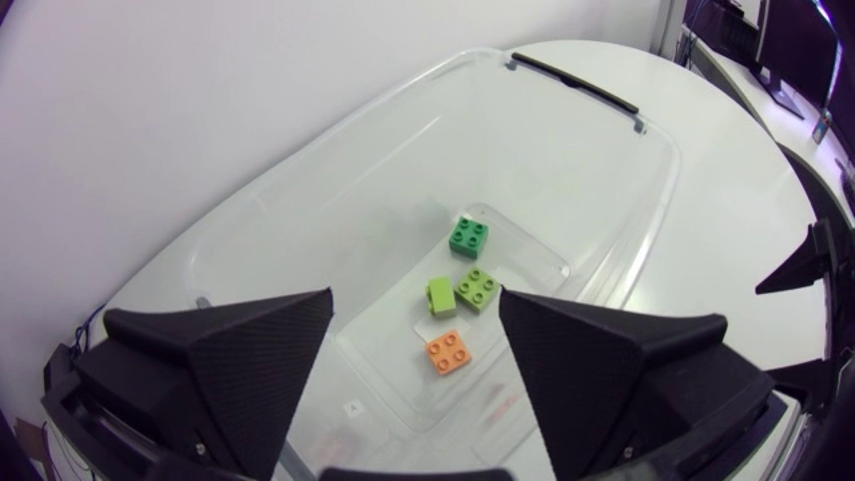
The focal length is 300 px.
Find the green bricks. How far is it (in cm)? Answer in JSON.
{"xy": [468, 237], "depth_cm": 30.3}
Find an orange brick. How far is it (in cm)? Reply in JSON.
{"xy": [450, 350], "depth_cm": 24.4}
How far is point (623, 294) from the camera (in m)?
0.10
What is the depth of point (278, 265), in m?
0.19
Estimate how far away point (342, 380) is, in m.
0.26
